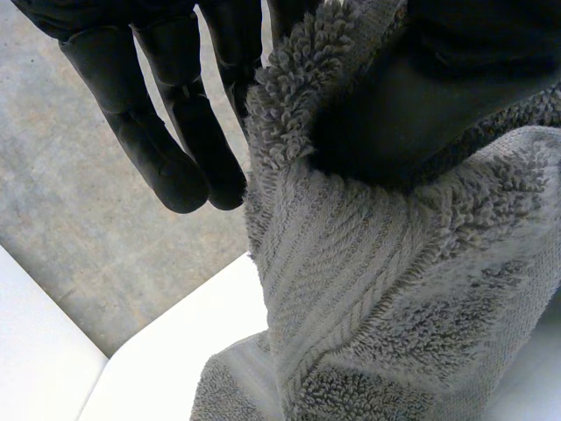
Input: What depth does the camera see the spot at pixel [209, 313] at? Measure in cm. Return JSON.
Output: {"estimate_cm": 51.3}
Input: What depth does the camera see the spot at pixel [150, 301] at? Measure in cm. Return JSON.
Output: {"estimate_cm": 65.4}
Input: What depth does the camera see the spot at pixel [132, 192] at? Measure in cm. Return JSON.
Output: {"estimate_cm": 62.4}
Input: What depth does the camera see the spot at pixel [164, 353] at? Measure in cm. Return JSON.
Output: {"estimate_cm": 49.2}
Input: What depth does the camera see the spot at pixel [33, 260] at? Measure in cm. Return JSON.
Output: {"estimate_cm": 60.1}
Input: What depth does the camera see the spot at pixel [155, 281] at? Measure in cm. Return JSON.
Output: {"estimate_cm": 65.2}
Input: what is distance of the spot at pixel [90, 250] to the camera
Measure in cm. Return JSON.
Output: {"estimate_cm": 62.0}
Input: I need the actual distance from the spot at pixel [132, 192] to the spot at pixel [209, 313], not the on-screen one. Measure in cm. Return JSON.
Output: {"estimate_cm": 27.3}
